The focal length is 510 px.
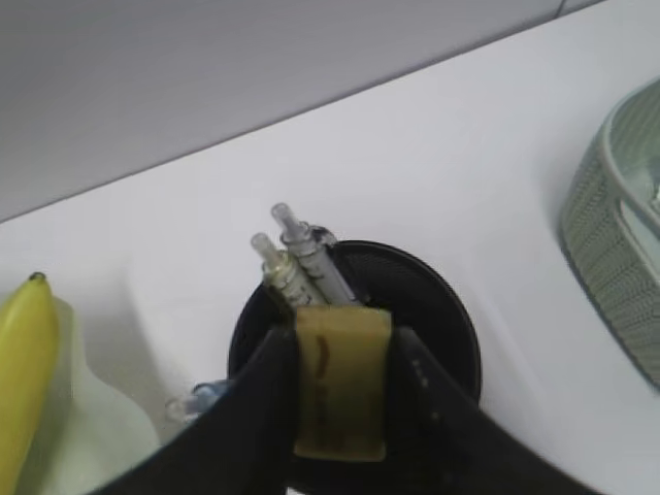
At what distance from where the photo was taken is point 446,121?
1.050 feet

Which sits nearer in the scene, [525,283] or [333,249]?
[333,249]

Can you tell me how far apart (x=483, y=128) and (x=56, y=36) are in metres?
0.234

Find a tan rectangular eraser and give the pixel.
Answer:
(340, 383)

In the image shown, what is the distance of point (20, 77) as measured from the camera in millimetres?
226

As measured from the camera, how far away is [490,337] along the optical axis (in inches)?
10.49

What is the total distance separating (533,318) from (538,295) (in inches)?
0.51

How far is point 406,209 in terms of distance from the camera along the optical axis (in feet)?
0.978

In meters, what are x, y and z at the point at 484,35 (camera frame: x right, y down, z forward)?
(0.100, -0.126, 0.333)

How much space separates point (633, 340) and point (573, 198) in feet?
0.240

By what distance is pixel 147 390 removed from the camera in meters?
0.266

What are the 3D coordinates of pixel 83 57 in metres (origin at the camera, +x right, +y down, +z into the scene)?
(-0.111, -0.077, 0.230)

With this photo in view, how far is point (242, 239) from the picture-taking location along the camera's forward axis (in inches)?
11.64

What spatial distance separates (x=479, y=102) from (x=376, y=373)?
0.844 ft

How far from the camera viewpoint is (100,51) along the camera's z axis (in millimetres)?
231

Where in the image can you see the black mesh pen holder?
(433,310)

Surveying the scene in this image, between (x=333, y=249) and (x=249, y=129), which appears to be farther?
(x=249, y=129)

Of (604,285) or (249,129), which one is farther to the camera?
(249,129)

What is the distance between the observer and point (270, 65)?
280mm
